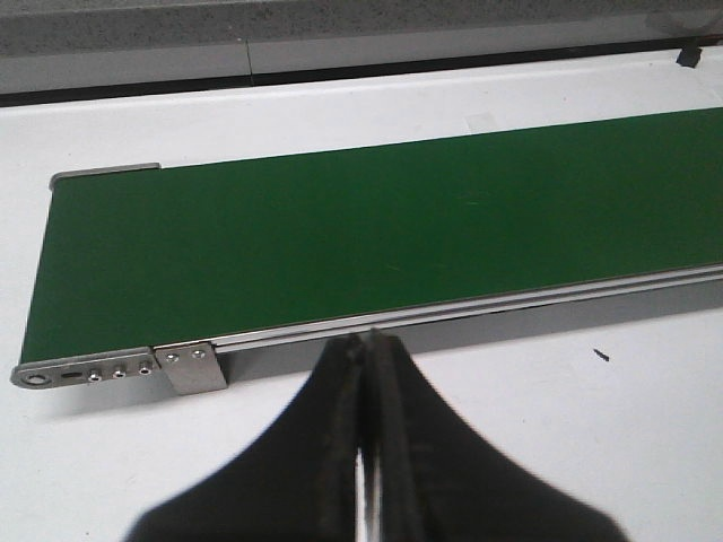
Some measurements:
Which has more distance from the camera: the surface at 664,164 or the surface at 168,461? surface at 664,164
Between the surface at 67,479 and the surface at 105,174, what's closest to the camera? surface at 67,479
Length of the straight line joining the surface at 546,93 and the surface at 408,464 (meters)? 0.603
